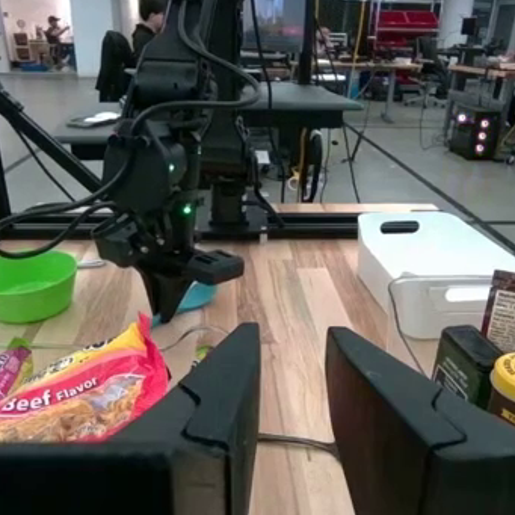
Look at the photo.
sideways alignment to the ramen packet @ (79,400): Left by 10 centimeters
TCP to the ramen packet @ (79,400) along tool axis: 13 centimeters
